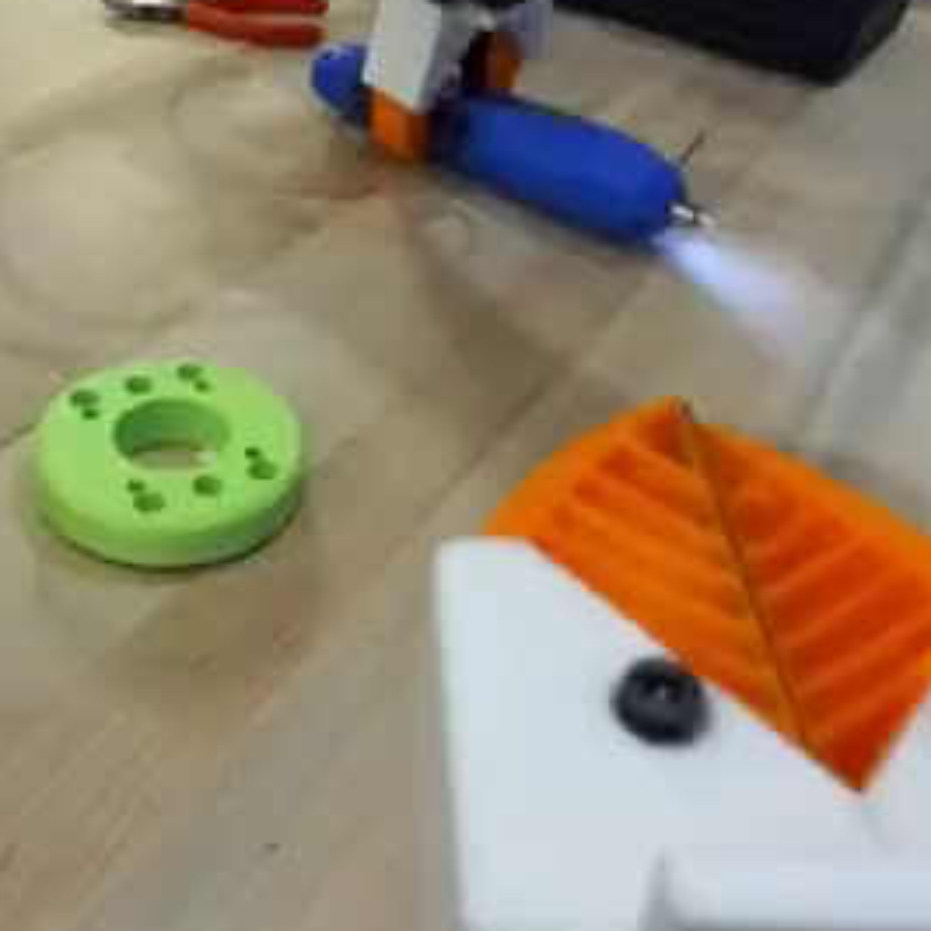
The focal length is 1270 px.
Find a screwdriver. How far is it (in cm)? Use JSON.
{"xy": [544, 155], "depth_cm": 58.7}
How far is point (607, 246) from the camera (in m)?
0.584
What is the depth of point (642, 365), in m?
0.510
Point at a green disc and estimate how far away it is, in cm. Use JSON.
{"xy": [169, 467], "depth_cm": 43.0}
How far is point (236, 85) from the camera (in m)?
0.698
